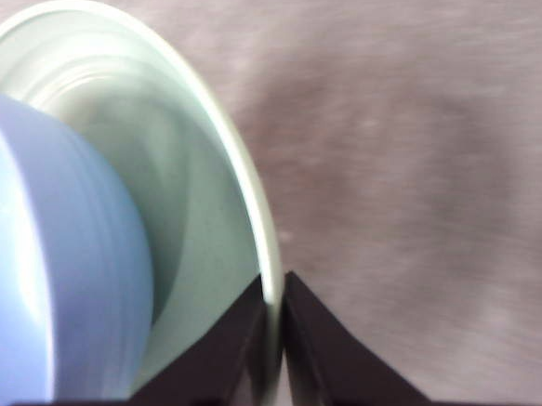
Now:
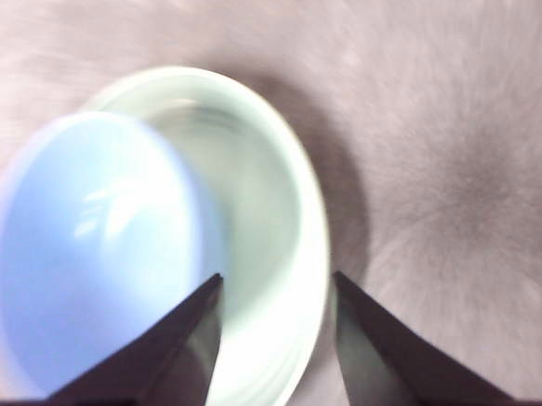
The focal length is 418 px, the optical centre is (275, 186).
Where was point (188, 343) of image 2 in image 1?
on the gripper
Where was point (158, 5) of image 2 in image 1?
[218, 68]
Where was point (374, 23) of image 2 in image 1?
[386, 100]
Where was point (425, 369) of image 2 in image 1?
on the gripper
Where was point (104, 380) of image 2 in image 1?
on the gripper
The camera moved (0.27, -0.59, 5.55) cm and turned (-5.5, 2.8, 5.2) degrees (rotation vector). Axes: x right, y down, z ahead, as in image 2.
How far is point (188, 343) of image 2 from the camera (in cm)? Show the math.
Match in image 1: it moves with the camera, so can't triangulate
Estimated depth: about 8.8 cm
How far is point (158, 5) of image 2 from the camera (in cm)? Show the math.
Match in image 1: (218, 68)
Lens distortion: small
With the camera's turn undone = (218, 68) rotated by (5.5, -2.8, -5.2) degrees = (182, 29)
Parallax in x = 182 - 158 = 24 px
Pixels from centre = 182 - 275 = -93 px
Depth = (focal length * move right - pixels from centre * move ahead) / parallax = (418 * 0.27 - (-93) * 5.55) / 24 = (112.86 - (-516.15)) / 24 = 629.01 / 24 = 26.2 cm
